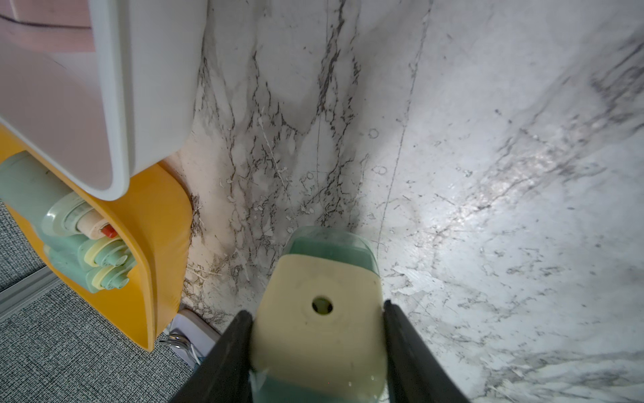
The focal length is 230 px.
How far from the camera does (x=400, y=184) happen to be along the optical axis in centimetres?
14.2

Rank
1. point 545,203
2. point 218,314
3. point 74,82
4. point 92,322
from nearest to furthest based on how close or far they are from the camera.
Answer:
point 545,203
point 74,82
point 218,314
point 92,322

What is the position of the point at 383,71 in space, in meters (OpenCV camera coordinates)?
(0.037, -0.060, 0.118)

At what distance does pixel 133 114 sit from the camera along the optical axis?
4.61 inches

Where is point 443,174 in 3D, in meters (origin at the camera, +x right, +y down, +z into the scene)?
(0.074, -0.011, 0.128)

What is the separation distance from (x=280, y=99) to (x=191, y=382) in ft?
0.45

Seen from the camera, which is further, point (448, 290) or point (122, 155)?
point (448, 290)

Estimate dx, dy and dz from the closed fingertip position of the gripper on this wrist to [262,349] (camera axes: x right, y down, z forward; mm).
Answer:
(-17, -4, -22)

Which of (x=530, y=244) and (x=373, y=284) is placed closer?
(x=373, y=284)

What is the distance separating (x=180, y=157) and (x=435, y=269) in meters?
0.24

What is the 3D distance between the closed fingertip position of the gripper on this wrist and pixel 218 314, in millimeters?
353

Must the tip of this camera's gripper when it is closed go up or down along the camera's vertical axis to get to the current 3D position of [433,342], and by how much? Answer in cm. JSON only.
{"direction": "down", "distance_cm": 6.8}

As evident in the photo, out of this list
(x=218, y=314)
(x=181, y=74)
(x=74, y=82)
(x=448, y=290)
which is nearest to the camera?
(x=181, y=74)

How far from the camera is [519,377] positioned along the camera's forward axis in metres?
0.17

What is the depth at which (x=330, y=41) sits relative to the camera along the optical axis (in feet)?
0.40

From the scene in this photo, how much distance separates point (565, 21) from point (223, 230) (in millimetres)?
275

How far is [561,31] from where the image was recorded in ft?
0.28

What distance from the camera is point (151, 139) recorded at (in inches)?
5.60

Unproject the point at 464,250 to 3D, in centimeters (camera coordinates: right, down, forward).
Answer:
(9.6, 3.2, 14.4)

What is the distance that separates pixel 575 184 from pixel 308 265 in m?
0.13

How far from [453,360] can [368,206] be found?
0.15 meters

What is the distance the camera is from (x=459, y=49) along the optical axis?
3.99 inches

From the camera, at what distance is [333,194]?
16.7 centimetres

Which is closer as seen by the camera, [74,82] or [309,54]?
[309,54]

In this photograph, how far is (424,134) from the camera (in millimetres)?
123

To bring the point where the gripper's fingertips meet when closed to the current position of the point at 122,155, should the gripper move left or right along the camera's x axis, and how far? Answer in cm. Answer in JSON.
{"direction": "left", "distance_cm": 10.7}

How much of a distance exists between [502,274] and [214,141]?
0.23 metres
